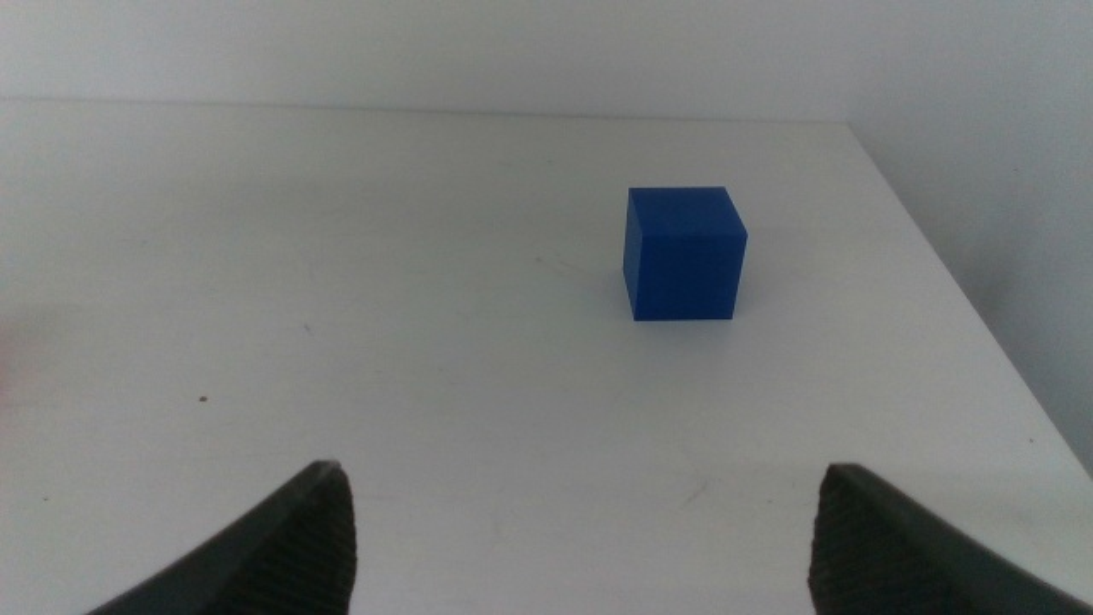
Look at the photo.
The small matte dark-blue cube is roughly fifty-nine millimetres across.
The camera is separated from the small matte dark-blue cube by three hundred seventy-four millimetres.
